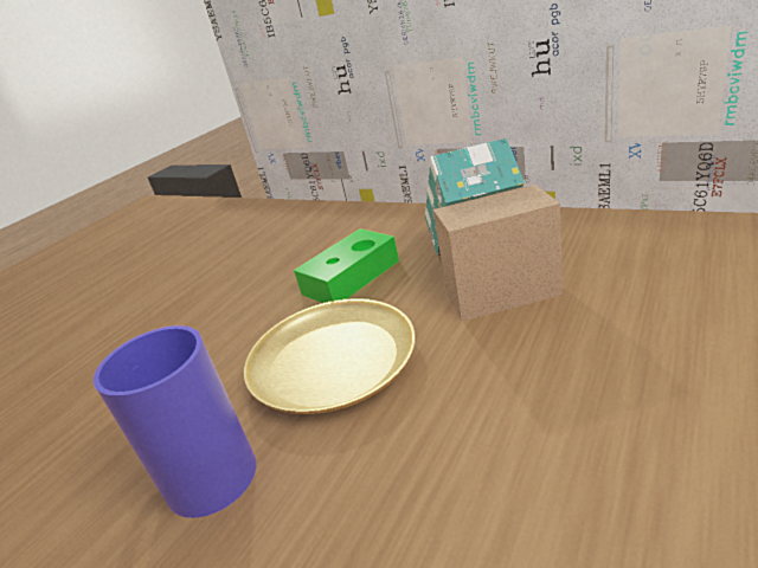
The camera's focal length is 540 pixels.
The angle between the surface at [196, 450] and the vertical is 0°.
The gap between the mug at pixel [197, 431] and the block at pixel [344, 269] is 179 mm.
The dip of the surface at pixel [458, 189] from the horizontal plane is 41°.
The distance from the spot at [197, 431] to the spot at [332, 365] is 151 mm.
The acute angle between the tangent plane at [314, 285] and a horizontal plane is 90°.
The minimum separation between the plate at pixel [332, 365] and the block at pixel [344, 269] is 17 mm.
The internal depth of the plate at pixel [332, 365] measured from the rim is 13 mm.
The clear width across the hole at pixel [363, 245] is 27 mm.
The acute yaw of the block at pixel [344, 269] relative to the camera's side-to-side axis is 47°.
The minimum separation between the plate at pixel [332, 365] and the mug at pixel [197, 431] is 28 mm.
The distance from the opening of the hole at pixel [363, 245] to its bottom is 8 mm.
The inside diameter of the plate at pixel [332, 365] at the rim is 144 mm.
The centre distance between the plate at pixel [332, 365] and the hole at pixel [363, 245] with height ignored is 158 mm.
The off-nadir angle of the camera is 60°.
